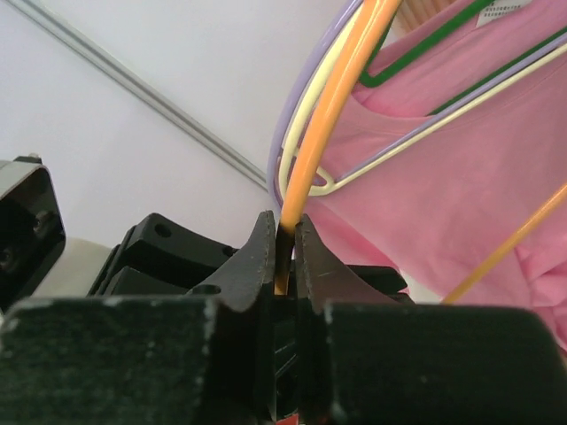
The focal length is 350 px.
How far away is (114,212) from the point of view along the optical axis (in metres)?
0.712

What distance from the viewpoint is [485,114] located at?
0.249 m

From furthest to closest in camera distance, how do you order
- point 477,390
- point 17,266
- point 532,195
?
point 532,195 > point 17,266 > point 477,390

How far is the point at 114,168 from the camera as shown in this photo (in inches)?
28.11

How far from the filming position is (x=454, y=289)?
0.385m

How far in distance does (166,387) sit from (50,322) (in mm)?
14

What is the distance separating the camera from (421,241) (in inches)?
13.31

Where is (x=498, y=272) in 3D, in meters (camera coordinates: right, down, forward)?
(0.243, 0.058, 0.377)

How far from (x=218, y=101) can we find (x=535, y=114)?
0.479 metres

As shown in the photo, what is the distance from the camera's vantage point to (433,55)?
23.0 cm

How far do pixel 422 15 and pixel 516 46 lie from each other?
65 mm

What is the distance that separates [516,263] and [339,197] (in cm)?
22.6

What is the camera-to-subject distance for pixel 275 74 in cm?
48.3

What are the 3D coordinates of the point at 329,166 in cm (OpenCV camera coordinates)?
(3.8, -4.2, 27.3)

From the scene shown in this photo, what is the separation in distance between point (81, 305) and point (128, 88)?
2.484 ft

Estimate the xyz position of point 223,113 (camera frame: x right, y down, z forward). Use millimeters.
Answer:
(-104, -195, 624)

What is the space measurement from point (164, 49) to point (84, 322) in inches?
23.75

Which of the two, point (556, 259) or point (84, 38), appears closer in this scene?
point (556, 259)

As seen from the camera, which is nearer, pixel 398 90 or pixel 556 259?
pixel 398 90

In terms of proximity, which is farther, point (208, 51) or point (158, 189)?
point (158, 189)

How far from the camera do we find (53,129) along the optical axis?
0.640 meters

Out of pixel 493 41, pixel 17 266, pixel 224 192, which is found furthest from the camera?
pixel 224 192

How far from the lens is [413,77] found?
24.0 cm
